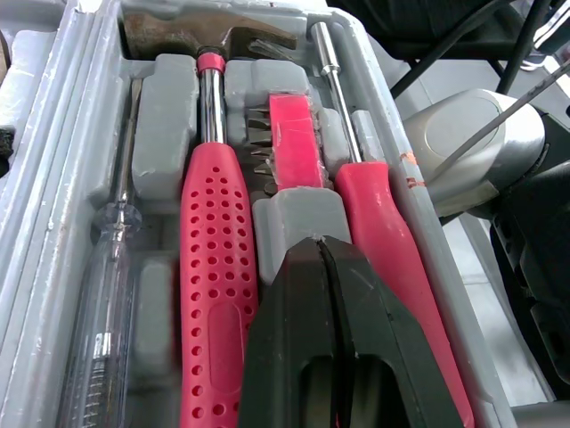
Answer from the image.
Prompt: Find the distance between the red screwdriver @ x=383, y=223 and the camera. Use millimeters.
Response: 106 mm

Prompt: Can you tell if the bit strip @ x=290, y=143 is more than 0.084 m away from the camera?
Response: Yes

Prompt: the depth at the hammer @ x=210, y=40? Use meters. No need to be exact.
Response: 0.15 m

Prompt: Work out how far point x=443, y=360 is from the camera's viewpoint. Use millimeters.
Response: 86 mm

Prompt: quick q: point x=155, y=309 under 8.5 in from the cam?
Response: Yes

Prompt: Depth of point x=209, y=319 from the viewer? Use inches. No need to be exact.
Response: 3 in

